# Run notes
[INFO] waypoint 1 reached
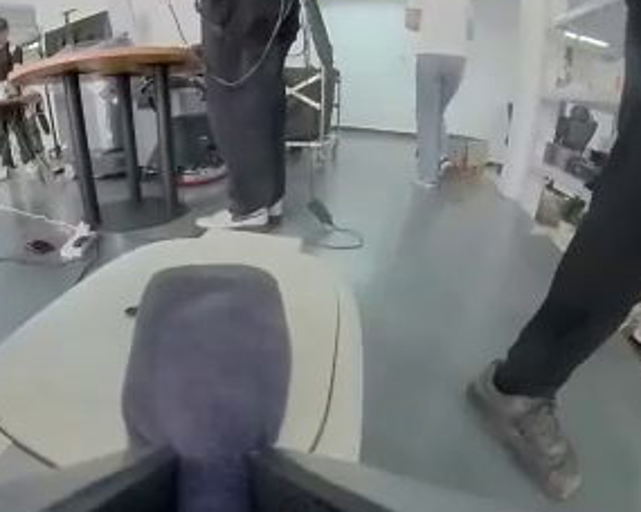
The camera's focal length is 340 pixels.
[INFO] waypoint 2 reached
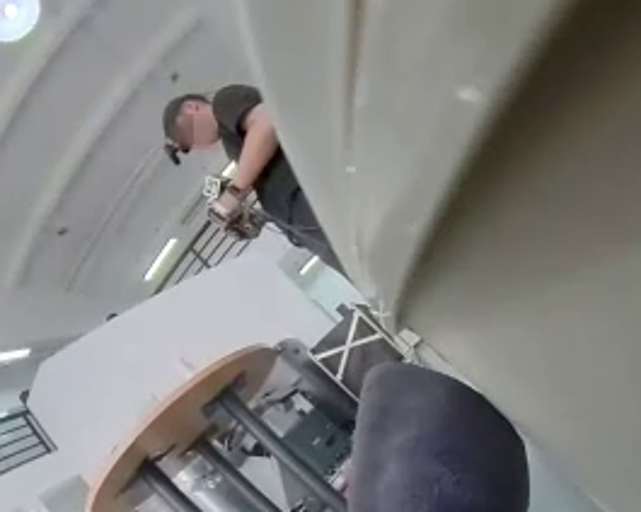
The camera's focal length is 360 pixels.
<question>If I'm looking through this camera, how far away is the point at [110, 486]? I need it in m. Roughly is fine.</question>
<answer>1.0 metres or so.</answer>
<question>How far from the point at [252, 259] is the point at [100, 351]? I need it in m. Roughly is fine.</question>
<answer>Close to 2.2 metres.</answer>
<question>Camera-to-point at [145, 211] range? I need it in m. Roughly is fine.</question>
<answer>Approximately 7.7 metres.</answer>
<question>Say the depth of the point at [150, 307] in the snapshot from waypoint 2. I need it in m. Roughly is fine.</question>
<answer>That's 4.2 metres.</answer>
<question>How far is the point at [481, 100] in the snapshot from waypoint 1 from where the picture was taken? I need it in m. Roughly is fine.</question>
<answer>The camera is 5.1 metres from the point at [481, 100] in the snapshot from waypoint 1.</answer>
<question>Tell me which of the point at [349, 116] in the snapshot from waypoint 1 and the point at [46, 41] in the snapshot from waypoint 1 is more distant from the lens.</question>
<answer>The farther one is the point at [349, 116] in the snapshot from waypoint 1.</answer>
